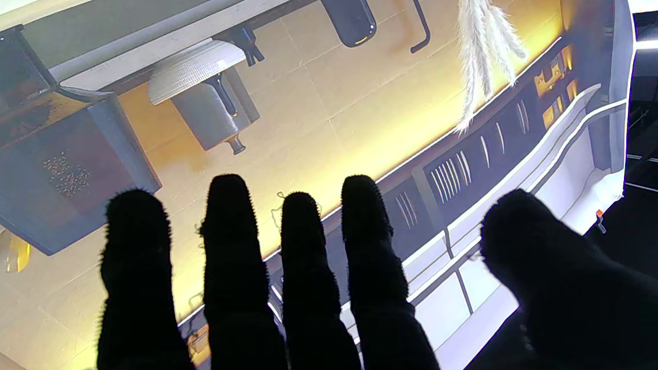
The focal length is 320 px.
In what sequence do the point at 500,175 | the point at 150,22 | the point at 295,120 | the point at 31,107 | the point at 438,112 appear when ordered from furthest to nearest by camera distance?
the point at 500,175
the point at 438,112
the point at 295,120
the point at 150,22
the point at 31,107

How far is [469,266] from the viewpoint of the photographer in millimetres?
806

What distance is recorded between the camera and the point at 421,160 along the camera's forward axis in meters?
0.685

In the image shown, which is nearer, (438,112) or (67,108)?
(67,108)

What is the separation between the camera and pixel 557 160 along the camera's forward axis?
0.962 m

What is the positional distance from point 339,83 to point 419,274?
0.464 meters

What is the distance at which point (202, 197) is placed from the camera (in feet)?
1.607

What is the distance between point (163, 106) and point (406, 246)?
546 millimetres

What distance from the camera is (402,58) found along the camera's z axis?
0.623 m

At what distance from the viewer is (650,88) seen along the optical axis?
337.4cm

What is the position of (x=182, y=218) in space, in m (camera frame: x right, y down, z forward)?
(-0.227, 0.052, 0.480)

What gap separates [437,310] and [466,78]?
0.553 metres

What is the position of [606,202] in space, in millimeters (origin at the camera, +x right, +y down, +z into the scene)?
(1024, 67, 1182)

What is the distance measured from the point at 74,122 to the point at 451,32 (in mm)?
695

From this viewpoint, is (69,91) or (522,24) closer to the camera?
(69,91)

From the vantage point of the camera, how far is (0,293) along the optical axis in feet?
1.261

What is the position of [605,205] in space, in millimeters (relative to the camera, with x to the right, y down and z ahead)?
(1015, 75, 1180)

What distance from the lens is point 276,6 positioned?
501 millimetres

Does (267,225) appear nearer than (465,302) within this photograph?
Yes

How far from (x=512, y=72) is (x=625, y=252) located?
2.811m

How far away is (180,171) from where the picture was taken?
18.34 inches

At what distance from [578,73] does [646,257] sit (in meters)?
2.482

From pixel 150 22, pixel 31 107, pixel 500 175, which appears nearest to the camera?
pixel 31 107
